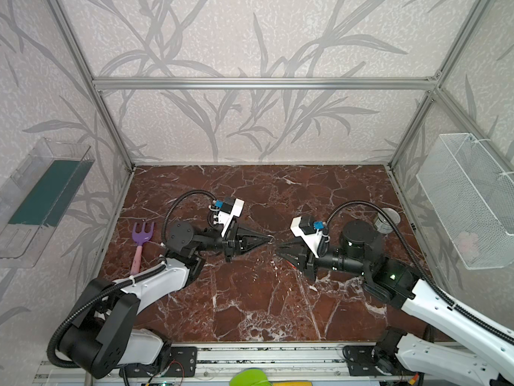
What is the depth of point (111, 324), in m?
0.43
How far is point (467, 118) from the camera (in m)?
0.85
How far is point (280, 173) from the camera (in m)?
1.21
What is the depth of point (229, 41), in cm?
88.1
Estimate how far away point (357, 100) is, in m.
1.05
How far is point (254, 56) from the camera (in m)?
0.92
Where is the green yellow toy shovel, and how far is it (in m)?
(253, 385), 0.701 m
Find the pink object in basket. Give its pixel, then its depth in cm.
(466, 241), 75.2 cm
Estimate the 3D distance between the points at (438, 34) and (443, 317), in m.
0.84
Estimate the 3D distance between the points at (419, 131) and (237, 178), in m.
0.76
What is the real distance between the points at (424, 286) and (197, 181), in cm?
88.9
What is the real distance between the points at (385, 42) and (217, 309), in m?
0.99
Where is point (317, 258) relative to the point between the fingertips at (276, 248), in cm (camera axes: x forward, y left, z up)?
-7.6, -8.0, -0.3
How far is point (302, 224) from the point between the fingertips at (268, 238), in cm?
12.4
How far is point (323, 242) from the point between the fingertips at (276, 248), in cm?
13.4
